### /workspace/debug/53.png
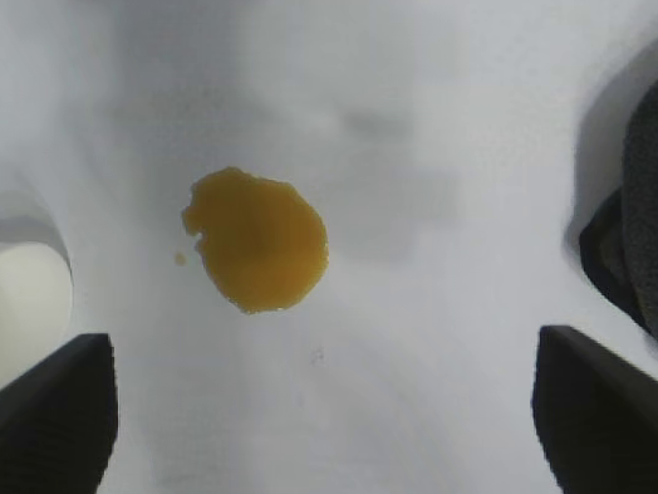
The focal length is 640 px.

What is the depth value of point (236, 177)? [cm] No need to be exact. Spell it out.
Twenty-six centimetres

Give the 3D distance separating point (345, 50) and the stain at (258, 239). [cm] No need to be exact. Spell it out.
Eight centimetres

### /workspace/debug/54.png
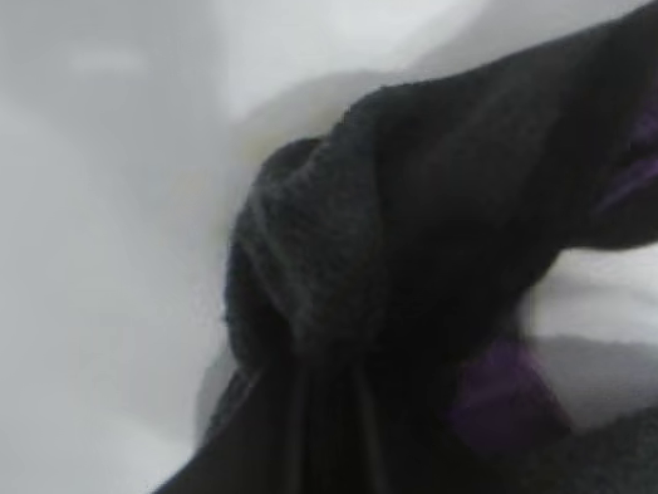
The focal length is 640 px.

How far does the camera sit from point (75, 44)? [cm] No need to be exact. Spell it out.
Twelve centimetres

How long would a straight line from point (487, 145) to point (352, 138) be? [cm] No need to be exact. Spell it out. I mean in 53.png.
Five centimetres

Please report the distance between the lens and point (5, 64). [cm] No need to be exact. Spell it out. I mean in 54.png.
Twelve centimetres

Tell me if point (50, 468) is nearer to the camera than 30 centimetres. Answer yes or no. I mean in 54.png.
Yes

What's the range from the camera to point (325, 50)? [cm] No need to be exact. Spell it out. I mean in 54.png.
Twelve centimetres

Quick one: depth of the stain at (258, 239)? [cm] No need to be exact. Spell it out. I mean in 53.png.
Twenty-six centimetres

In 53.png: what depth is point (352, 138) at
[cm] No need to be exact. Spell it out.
Twenty-five centimetres

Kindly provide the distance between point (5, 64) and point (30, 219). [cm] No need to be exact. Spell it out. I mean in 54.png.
Three centimetres

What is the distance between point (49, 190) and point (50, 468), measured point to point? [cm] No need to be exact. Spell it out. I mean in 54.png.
Six centimetres

